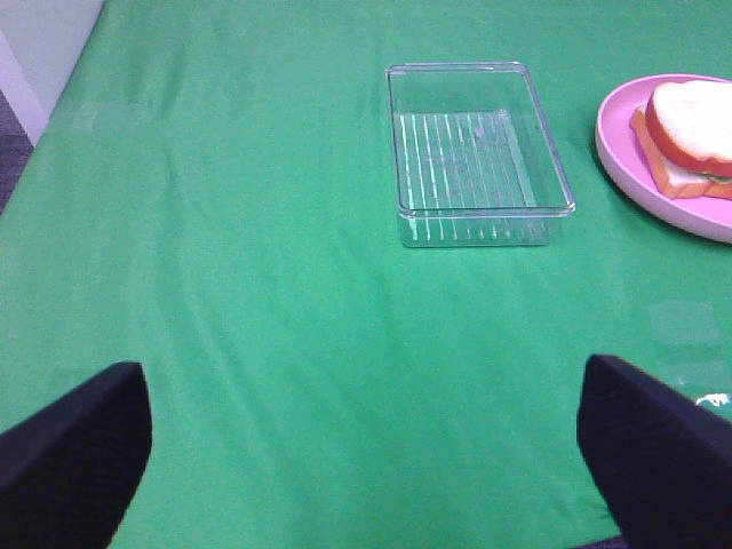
Does the camera see the spot at pixel <93, 430> from a shorter distance than the spot at pixel <327, 138>? Yes or no?
Answer: Yes
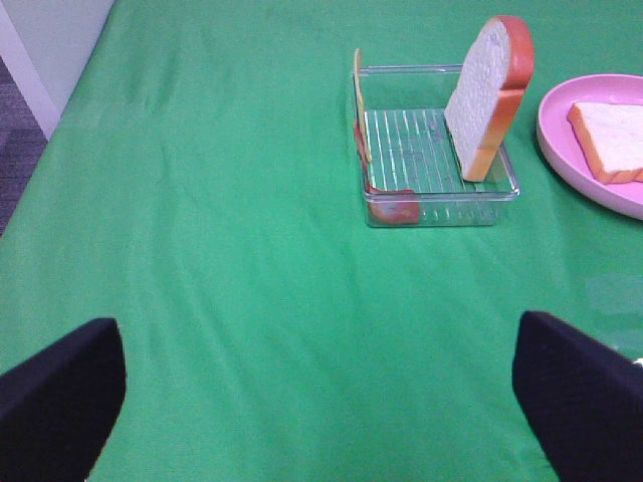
Does the camera see the spot at pixel <374, 400> from a shorter distance than the spot at pixel <520, 32>? Yes or no?
Answer: Yes
